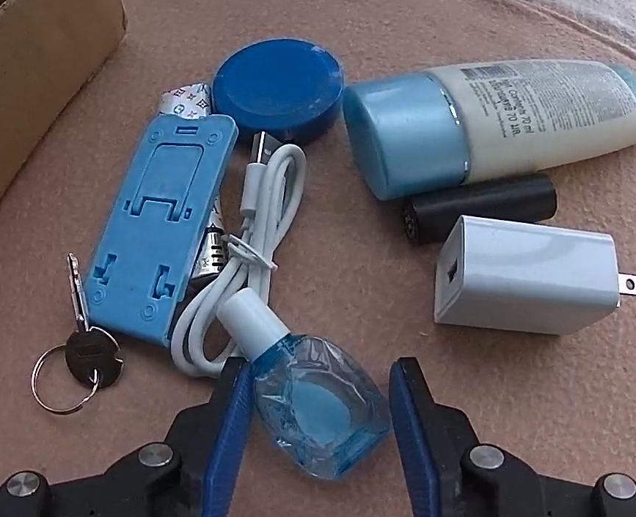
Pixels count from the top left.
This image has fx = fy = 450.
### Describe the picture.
A gripper's jaws are on either side of a small clear blue bottle, with a key, a cable, a charger, a tube and other small items lying around it.

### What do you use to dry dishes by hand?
A tea towel

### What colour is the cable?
White

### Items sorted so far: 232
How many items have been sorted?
232 items

### how far away is the lotion tube at (494,126) from the camera in this shot
5.2 inches from the camera.

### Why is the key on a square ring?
The key's ring is round, not square.

